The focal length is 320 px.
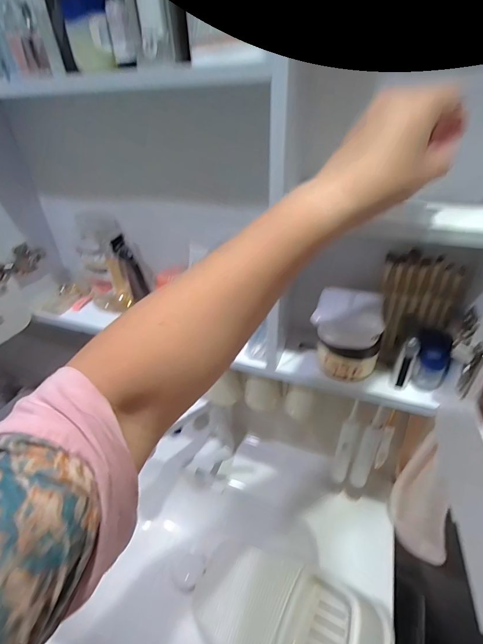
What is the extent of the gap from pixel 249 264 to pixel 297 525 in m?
0.601

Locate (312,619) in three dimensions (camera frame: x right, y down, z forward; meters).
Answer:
(0.104, 0.434, 0.481)

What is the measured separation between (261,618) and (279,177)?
24.89 inches

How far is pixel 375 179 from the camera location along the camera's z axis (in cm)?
21.2

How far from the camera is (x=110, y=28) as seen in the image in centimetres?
30.4

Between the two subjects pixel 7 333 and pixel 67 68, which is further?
pixel 7 333

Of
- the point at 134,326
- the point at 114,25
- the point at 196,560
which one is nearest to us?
the point at 134,326

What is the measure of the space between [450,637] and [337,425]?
1032mm

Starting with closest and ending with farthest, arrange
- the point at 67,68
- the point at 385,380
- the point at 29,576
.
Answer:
the point at 29,576 < the point at 67,68 < the point at 385,380

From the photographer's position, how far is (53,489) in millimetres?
161

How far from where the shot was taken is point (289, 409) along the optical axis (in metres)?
0.545

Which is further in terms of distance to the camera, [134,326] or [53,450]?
[134,326]

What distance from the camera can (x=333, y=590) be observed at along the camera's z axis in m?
0.489

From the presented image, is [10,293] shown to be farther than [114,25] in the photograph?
Yes

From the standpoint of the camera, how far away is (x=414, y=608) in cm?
78.6

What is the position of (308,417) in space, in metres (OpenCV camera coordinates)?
(0.111, 0.159, 0.545)

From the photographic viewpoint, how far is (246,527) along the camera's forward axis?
65.4cm

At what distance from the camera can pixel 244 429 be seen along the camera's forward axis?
0.763 meters

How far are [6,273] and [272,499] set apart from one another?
64.4 cm

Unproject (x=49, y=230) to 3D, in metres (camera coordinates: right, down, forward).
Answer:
(-0.351, -0.167, 0.580)

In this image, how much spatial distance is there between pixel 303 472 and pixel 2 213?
2.363 feet

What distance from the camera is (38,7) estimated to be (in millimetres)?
353

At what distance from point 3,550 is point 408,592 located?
100.1 centimetres
